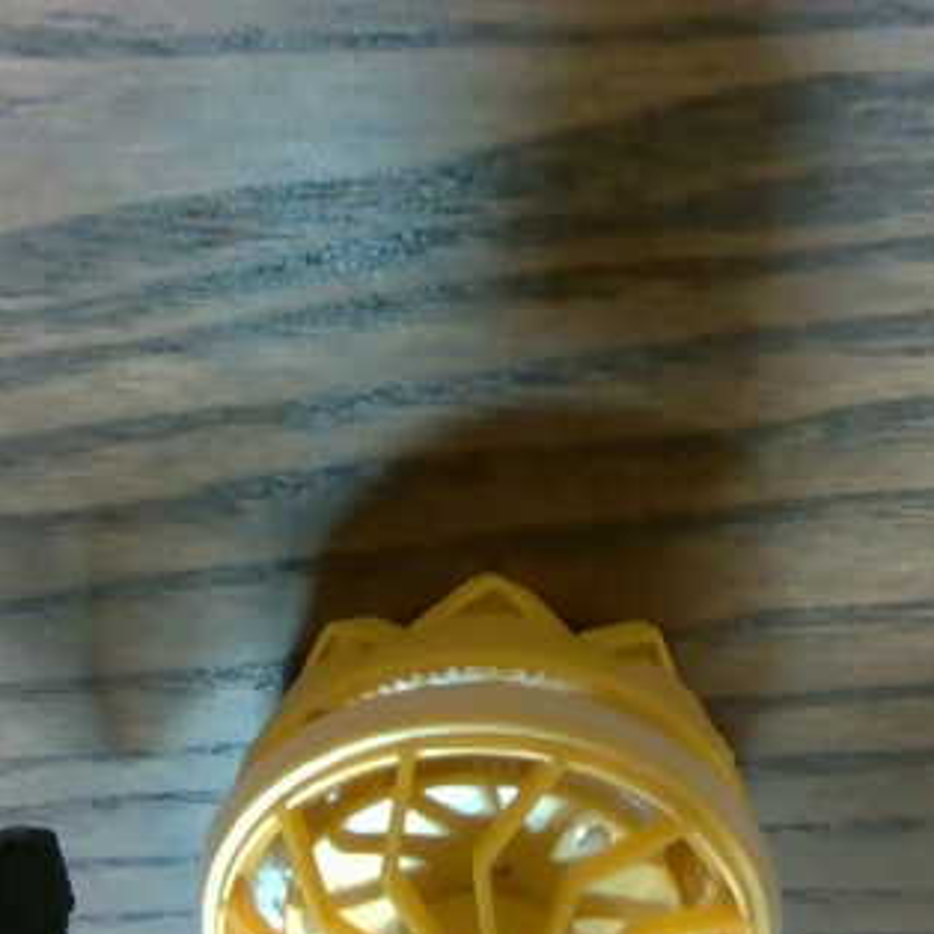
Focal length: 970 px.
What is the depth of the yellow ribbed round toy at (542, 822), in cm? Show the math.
True size ≈ 4.6 cm
Endpoints: (215, 822), (757, 822)
Apparent size = 757 - 215 = 542 px
Distance from the camera = focal length · true size / apparent size = 970 · 4.6 / 542 = 8.2 cm
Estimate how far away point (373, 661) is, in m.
0.085
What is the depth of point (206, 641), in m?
0.100
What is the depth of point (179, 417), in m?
0.090
